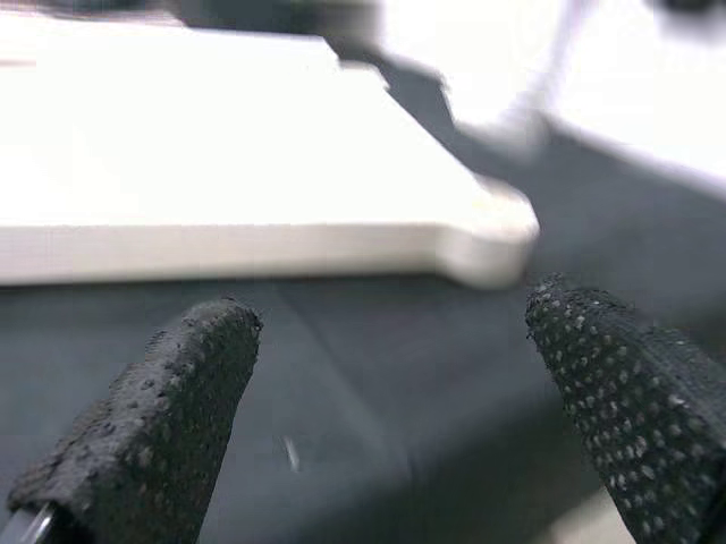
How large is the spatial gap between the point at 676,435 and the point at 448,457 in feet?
0.587

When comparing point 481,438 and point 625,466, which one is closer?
point 625,466

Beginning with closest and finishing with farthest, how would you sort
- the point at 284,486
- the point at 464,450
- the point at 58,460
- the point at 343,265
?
the point at 58,460
the point at 284,486
the point at 464,450
the point at 343,265

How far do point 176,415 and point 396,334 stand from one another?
0.194m

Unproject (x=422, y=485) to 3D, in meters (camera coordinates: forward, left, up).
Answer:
(0.219, -0.026, -0.103)

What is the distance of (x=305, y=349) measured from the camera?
23.7 cm

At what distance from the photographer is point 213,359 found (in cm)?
7.6

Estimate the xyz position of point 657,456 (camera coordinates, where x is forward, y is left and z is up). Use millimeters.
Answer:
(64, -41, -26)

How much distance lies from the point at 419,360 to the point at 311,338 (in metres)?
0.057

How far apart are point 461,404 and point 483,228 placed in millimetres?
120

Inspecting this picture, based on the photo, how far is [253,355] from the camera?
0.099 m

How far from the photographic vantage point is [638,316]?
0.076 meters

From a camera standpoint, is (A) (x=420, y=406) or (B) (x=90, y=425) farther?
(A) (x=420, y=406)

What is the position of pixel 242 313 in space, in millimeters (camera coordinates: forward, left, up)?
(92, 25, -9)

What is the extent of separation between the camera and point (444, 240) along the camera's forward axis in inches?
11.96

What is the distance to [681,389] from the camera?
0.061 metres

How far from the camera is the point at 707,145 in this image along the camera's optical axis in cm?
50.4

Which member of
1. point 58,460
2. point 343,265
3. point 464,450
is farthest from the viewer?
point 343,265

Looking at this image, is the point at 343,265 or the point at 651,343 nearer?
the point at 651,343

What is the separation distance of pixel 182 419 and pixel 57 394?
17.8 centimetres

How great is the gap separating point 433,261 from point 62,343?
0.215 m

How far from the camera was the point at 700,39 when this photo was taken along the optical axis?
48.5cm

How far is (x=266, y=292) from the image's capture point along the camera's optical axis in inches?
10.56
